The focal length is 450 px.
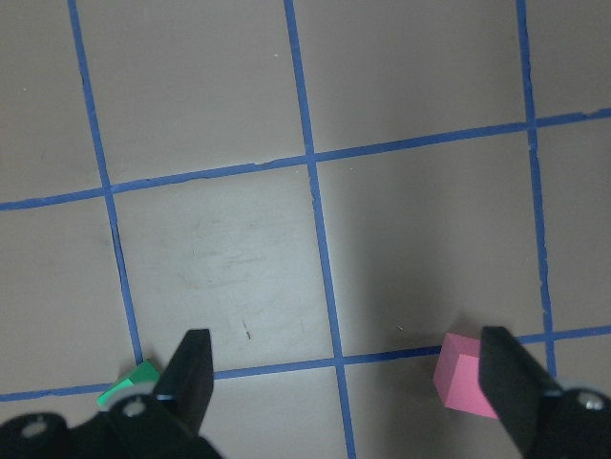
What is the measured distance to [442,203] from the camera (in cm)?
49.3

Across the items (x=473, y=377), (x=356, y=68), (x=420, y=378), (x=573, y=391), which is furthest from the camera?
(x=420, y=378)

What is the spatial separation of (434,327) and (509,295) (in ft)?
0.295

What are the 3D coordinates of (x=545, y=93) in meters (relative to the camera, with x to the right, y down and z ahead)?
(0.247, -0.143, 0.473)

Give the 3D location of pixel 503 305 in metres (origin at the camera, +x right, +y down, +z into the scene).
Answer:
(0.214, 0.087, 0.503)

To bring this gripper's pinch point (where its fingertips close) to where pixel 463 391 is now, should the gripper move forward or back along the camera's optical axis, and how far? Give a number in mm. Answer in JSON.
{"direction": "forward", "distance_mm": 294}

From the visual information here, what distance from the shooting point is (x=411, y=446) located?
52.9 cm

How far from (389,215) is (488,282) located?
0.134 metres

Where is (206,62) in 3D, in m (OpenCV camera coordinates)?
(-0.117, -0.181, 0.490)

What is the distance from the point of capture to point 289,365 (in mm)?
526

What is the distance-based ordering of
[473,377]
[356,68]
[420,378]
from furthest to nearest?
[420,378], [356,68], [473,377]

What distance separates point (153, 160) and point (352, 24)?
0.266 m

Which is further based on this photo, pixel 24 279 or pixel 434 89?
pixel 24 279

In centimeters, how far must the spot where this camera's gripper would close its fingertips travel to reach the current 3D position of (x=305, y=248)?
35.0

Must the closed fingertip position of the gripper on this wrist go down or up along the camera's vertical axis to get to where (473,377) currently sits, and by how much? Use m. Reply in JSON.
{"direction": "down", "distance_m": 0.112}

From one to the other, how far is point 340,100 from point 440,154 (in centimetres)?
12.4

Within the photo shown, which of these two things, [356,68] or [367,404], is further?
[367,404]

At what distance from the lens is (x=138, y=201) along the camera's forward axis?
1.685 feet

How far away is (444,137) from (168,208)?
12.55 inches

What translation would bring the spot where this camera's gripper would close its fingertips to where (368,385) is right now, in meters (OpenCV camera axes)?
(0.054, 0.146, 0.364)

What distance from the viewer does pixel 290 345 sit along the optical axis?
1.717 ft

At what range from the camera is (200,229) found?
0.513 m

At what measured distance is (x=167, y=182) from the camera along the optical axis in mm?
509

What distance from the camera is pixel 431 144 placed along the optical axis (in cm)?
48.6

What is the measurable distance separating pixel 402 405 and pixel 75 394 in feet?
1.303

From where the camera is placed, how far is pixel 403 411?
52.4cm
